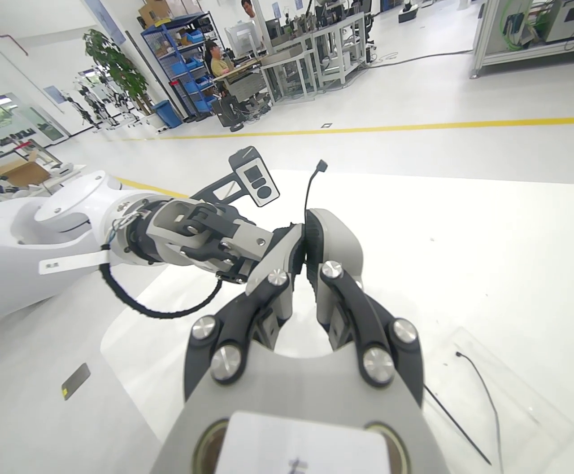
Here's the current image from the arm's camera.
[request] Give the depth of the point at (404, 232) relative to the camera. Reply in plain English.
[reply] The point at (404, 232) is at a depth of 0.37 m.
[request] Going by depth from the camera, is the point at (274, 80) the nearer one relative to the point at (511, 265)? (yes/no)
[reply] No
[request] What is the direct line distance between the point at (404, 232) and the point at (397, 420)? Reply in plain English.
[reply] The actual distance between the point at (404, 232) and the point at (397, 420) is close to 0.37 m.
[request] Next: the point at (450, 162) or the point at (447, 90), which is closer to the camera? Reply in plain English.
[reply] Between the point at (450, 162) and the point at (447, 90), the lens is nearest to the point at (450, 162).
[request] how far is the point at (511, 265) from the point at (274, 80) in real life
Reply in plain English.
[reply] Measured in 3D, the distance from the point at (274, 80) to the point at (511, 265) is 4.52 m.
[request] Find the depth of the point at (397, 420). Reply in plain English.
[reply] The range from the camera to the point at (397, 420) is 0.05 m.
